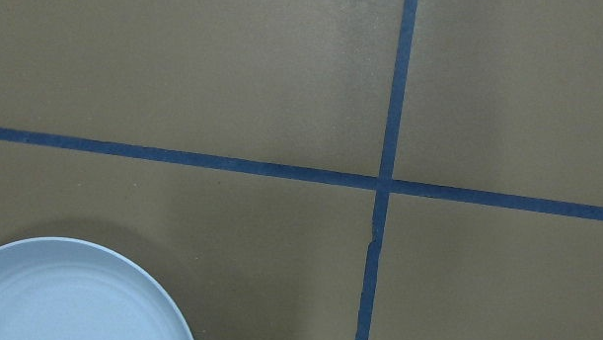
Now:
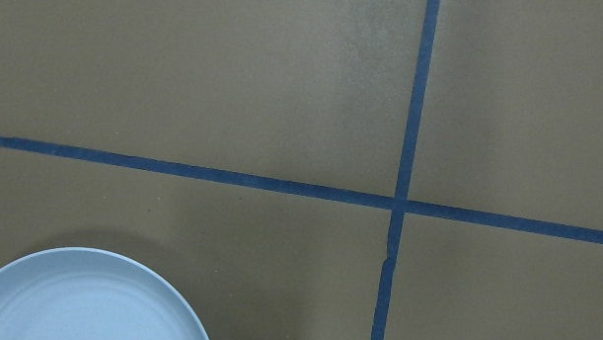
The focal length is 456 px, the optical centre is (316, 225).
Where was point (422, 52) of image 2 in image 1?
[405, 24]
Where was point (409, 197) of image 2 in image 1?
[393, 176]
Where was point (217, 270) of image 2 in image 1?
[198, 257]
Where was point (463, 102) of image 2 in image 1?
[448, 75]
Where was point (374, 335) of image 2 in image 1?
[361, 320]
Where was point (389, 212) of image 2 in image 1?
[373, 192]
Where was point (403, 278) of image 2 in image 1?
[389, 260]
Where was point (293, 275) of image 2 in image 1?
[276, 260]
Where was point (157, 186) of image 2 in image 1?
[133, 172]
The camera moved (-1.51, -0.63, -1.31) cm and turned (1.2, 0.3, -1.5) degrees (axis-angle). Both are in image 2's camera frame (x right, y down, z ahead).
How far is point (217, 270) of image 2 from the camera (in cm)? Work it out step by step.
In image 1: (198, 257)
Lens distortion: small
With the camera's turn undone = (198, 257) rotated by (-1.2, -0.3, 1.5) degrees = (194, 264)
Disparity in x = 194 - 217 = -23 px
Pixels from centre = 194 - 316 = -122 px
Depth = (focal length * move right - pixels from centre * move ahead) / disparity = (456 * (-1.51) - (-122) * (-1.31)) / (-23) = (-688.56 - 159.82) / (-23) = -848.38 / (-23) = 36.9 cm
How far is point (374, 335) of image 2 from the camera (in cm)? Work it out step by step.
In image 1: (361, 320)
Lens distortion: small
With the camera's turn undone = (361, 320) rotated by (-1.2, -0.3, 1.5) degrees = (356, 331)
Disparity in x = 356 - 374 = -18 px
Pixels from centre = 356 - 316 = 40 px
Depth = (focal length * move right - pixels from centre * move ahead) / disparity = (456 * (-1.51) - 40 * (-1.31)) / (-18) = (-688.56 - (-52.4)) / (-18) = -636.16 / (-18) = 35.3 cm
